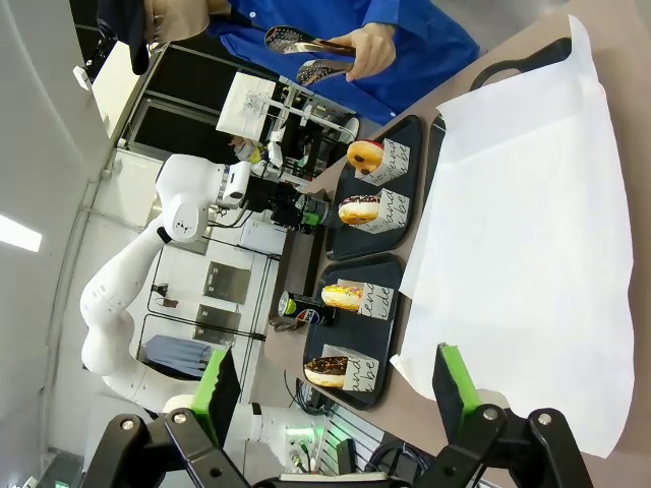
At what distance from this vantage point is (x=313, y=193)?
1.086 metres

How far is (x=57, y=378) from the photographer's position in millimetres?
2599

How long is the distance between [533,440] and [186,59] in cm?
433.8

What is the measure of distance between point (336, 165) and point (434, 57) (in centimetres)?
42.6

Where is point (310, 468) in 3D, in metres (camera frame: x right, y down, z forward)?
(-0.043, 0.603, 0.901)

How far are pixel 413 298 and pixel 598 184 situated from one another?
0.906 ft

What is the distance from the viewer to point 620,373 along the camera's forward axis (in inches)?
8.57

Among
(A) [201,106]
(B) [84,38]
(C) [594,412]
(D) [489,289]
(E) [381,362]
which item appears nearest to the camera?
(C) [594,412]

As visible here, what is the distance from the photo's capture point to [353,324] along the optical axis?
676 millimetres

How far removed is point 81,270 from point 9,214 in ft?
4.937

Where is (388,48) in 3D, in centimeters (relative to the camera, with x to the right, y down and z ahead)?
(9.3, -30.5, 49.0)

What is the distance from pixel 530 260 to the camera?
0.342 meters

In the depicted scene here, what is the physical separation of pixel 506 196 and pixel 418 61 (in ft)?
1.349

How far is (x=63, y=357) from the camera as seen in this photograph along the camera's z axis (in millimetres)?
2670

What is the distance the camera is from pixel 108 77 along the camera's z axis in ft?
9.279

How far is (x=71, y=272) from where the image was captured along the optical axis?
2836 millimetres

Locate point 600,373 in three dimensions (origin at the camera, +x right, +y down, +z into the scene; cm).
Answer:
(23.1, 10.3, 23.6)

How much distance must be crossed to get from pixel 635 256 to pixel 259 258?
3.522m

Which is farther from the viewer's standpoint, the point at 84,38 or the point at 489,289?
the point at 84,38

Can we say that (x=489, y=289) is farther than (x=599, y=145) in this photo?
Yes

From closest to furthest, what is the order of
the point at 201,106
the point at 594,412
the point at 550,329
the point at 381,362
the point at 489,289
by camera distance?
1. the point at 594,412
2. the point at 550,329
3. the point at 489,289
4. the point at 381,362
5. the point at 201,106

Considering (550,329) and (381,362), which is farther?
(381,362)

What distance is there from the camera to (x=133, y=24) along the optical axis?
1.676 ft
